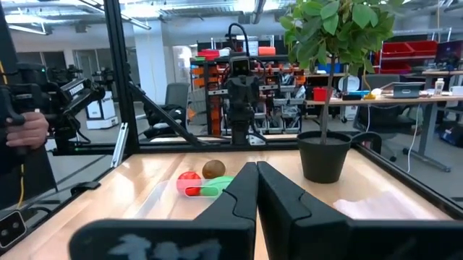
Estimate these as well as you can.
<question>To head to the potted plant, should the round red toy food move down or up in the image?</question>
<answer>Up.</answer>
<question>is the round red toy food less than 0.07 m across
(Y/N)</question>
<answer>Y.</answer>
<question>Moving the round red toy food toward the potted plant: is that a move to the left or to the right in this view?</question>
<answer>Right.</answer>
